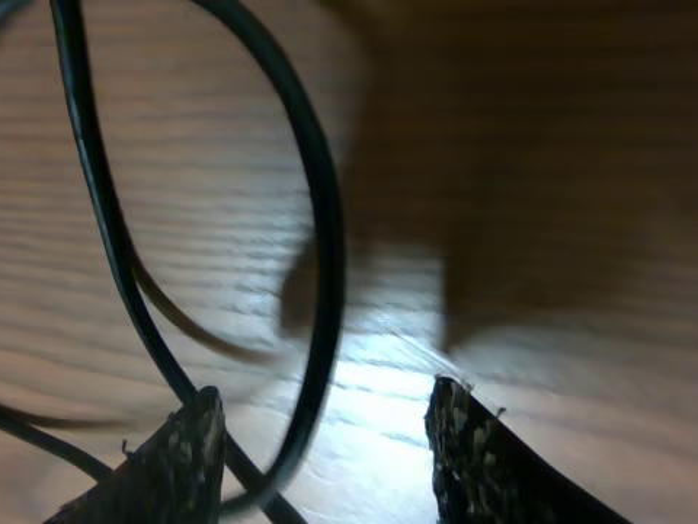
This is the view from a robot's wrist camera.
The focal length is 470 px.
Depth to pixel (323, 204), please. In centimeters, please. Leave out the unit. 10.3
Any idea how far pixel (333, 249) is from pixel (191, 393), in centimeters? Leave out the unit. 5.8
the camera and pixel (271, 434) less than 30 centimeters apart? yes
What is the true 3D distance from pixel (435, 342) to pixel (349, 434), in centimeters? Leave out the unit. 3.5
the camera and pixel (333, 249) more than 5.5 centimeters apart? yes
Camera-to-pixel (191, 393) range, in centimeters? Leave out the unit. 12.5
